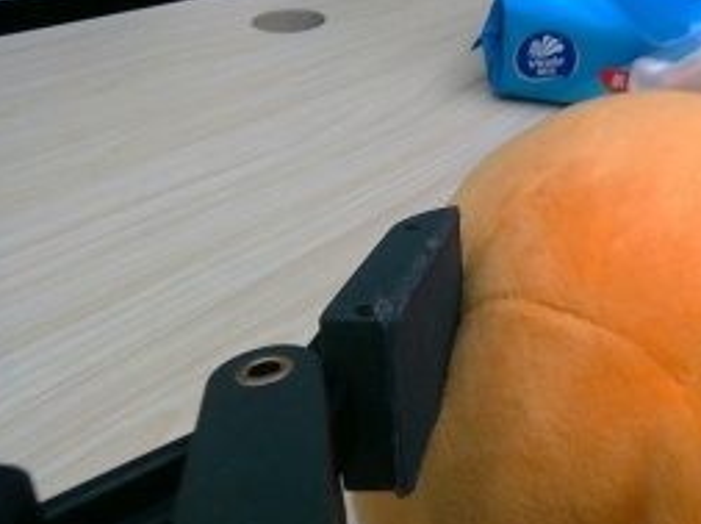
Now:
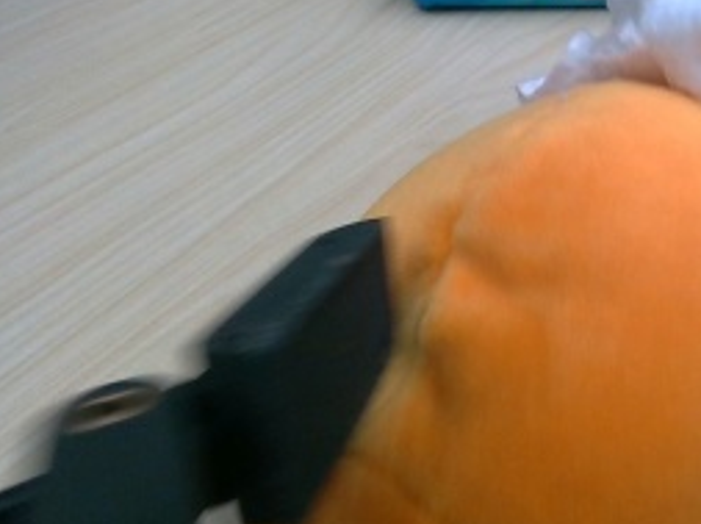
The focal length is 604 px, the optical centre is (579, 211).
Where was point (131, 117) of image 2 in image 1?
[221, 155]
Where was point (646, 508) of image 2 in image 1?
out of view
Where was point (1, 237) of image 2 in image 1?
[89, 246]
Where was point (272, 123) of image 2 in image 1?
[348, 179]
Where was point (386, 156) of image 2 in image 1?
hidden
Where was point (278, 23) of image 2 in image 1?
[365, 90]
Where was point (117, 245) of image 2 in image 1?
[191, 271]
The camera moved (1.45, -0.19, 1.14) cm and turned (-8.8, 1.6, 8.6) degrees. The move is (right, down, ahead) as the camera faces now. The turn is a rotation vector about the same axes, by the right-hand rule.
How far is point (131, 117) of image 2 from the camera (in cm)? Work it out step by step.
Same point in image 1: (221, 155)
Lens distortion: small
With the camera's turn undone = (221, 155) rotated by (8.8, -1.6, -8.6) degrees = (179, 116)
Parallax in x = 179 − 131 = 48 px
Pixels from centre = 179 − 579 = -400 px
Depth = (focal length × move right − pixels from centre × move ahead) / parallax = (604 × 1.45 − (-400) × 1.14) / 48 = (875.8 − (-456)) / 48 = 1331.8 / 48 = 27.7 cm
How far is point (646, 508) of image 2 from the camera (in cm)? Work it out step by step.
Same point in image 1: out of view, so can't triangulate
Depth by eye ≈ 7.3 cm
